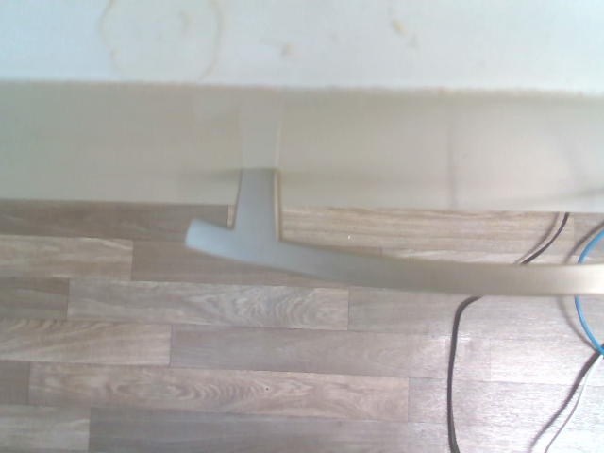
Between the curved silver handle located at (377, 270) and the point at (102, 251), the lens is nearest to the curved silver handle located at (377, 270).
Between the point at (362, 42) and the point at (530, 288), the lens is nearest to the point at (362, 42).
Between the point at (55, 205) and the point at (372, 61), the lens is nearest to the point at (372, 61).
